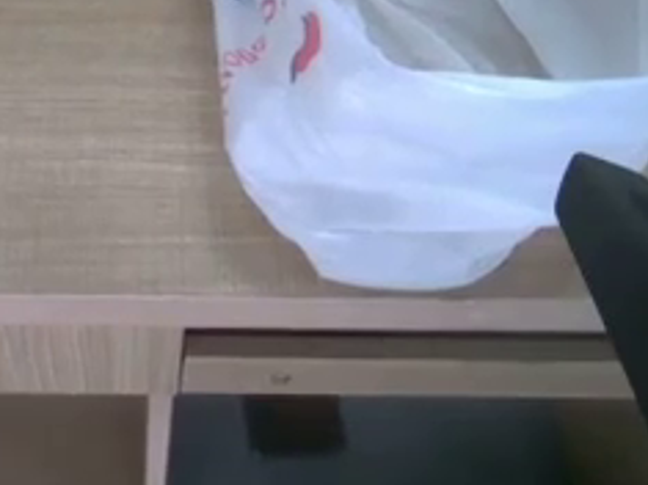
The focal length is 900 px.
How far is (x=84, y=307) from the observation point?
372 mm

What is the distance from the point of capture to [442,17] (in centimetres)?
48.1

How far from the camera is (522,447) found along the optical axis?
113.1 centimetres

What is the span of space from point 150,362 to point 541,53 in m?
0.24

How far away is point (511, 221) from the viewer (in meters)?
0.37

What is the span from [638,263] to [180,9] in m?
0.39

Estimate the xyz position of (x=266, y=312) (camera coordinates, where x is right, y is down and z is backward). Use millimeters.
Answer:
(-26, 30, -391)

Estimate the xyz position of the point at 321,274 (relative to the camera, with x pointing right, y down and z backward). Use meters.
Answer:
(-0.003, 0.014, -0.383)

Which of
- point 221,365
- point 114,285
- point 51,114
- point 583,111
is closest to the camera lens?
point 583,111

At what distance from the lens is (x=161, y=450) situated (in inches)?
25.01

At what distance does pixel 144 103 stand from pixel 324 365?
167mm

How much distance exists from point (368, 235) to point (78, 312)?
124 mm

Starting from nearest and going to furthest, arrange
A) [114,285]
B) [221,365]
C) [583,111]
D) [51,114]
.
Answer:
[583,111] → [114,285] → [51,114] → [221,365]

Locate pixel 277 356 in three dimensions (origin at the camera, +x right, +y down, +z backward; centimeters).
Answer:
(-2.6, 6.0, -48.2)

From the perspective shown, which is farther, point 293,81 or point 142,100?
point 142,100

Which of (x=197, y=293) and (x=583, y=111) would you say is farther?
(x=197, y=293)

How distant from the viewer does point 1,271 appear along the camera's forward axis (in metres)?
0.36

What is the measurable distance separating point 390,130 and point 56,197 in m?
0.15

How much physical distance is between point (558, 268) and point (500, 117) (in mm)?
118

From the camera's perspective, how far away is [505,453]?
1.12 metres

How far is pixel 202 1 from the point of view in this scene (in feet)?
1.54

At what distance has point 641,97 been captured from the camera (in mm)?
327

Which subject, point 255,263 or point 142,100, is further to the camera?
point 142,100
